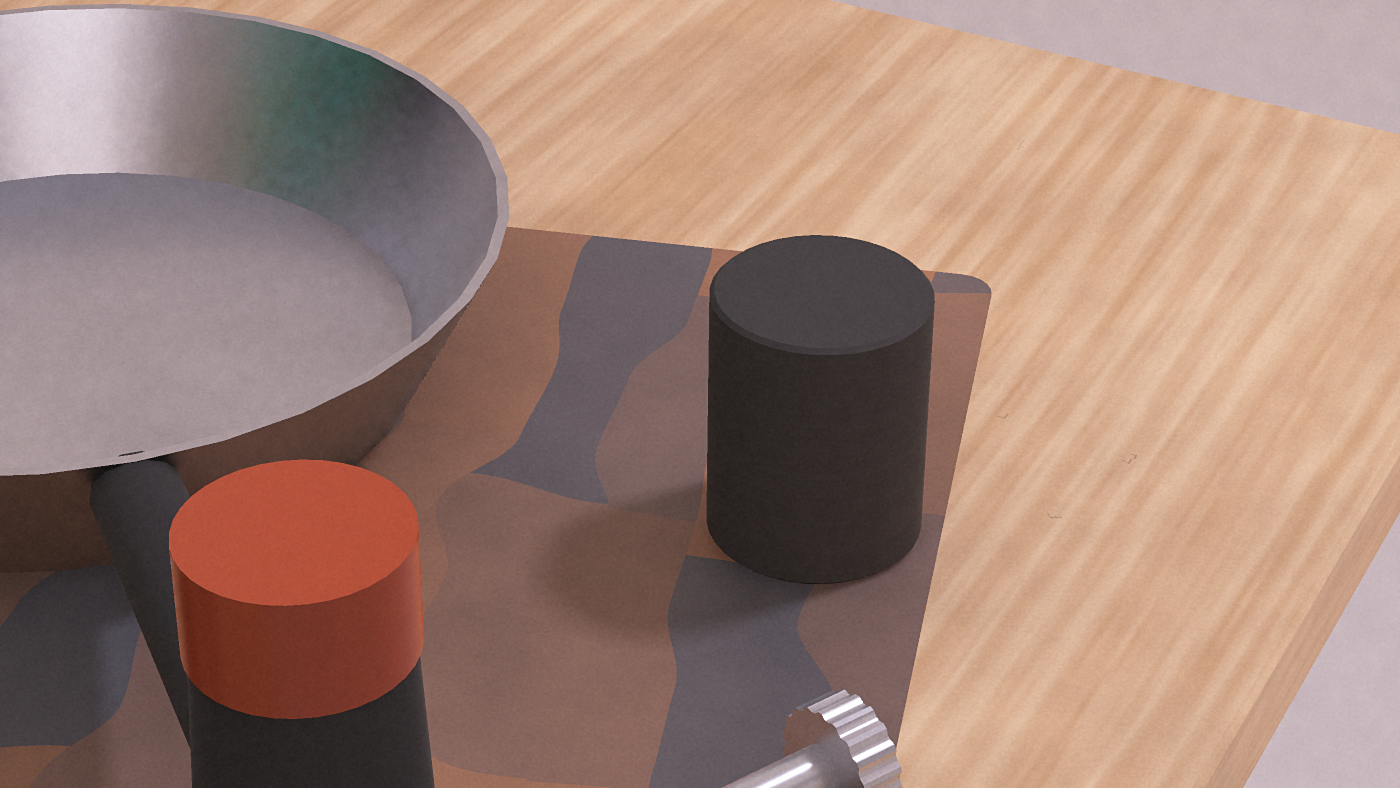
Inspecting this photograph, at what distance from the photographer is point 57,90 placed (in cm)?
90.6

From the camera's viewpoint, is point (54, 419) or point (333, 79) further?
point (333, 79)

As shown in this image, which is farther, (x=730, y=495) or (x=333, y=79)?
(x=333, y=79)

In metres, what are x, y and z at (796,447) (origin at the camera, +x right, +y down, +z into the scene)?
(0.023, 0.013, 0.730)

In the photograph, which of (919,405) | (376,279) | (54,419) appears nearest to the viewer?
(919,405)

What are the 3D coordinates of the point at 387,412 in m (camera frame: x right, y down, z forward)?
(-0.078, 0.005, 0.779)

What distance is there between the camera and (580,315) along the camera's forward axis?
854 millimetres

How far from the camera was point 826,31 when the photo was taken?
0.998 meters

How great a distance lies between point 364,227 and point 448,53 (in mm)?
122

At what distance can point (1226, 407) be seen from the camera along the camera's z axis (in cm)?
81.9

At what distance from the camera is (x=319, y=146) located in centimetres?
89.1

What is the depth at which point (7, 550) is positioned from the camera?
0.743 metres

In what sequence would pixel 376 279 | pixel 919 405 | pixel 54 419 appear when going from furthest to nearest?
pixel 376 279
pixel 54 419
pixel 919 405

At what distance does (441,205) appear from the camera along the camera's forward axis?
851 millimetres

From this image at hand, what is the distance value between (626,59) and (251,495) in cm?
61.0

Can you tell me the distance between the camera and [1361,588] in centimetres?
230.1

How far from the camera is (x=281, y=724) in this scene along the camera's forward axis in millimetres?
376

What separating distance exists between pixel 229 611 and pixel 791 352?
35.9 centimetres

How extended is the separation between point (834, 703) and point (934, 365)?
0.182m

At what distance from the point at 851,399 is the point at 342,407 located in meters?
0.123

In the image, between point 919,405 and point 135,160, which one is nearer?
point 919,405

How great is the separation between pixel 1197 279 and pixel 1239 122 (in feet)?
0.313

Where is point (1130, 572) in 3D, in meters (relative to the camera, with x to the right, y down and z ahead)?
(0.104, 0.043, 0.759)
